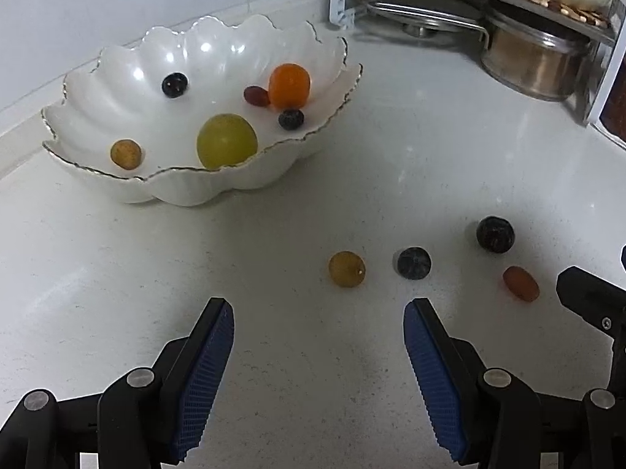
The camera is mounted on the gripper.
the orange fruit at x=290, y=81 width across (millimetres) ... 39
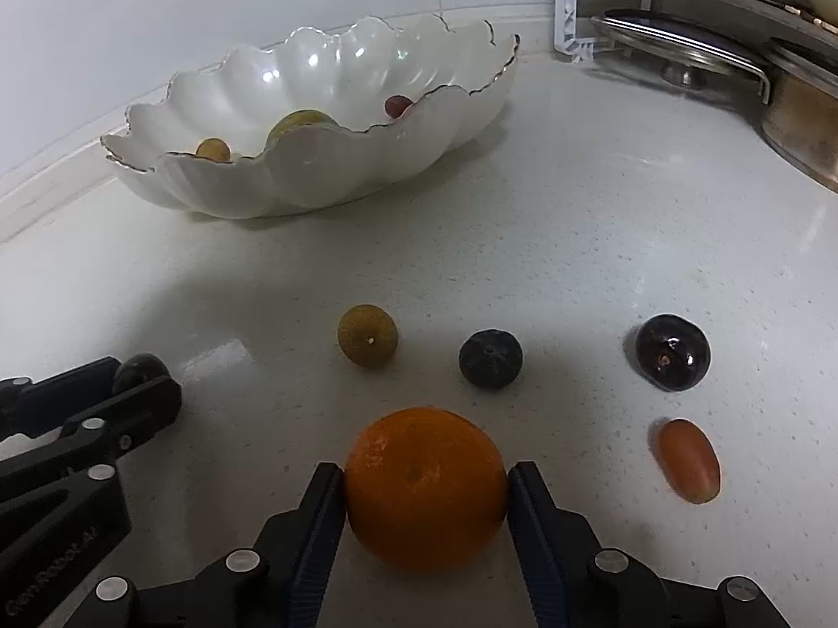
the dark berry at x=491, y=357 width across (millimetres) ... 22
